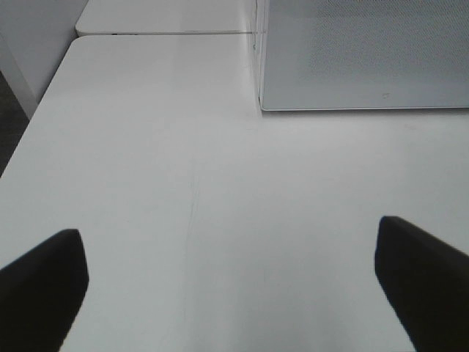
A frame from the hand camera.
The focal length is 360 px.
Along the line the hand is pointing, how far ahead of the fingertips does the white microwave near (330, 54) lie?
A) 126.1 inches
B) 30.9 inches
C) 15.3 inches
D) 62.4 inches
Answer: C
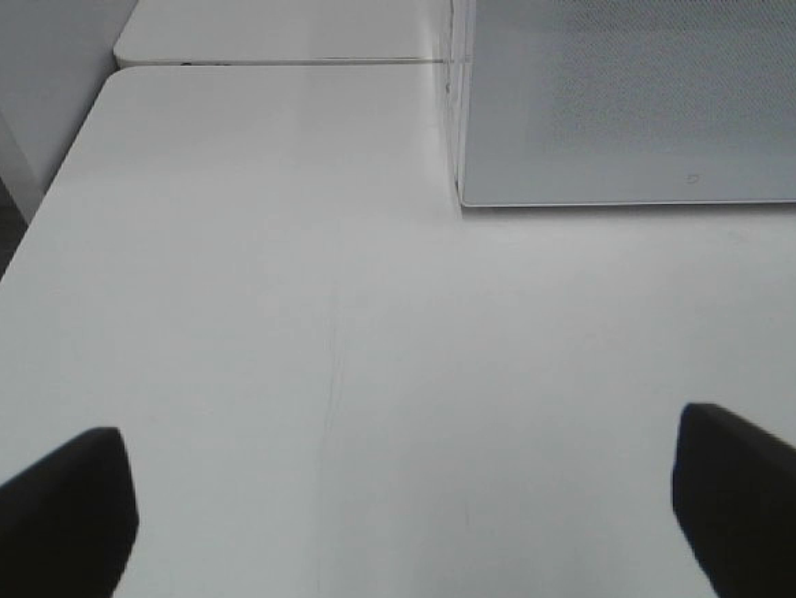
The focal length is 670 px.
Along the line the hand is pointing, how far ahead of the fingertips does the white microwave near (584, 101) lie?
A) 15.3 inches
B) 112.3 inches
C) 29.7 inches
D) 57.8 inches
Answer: A
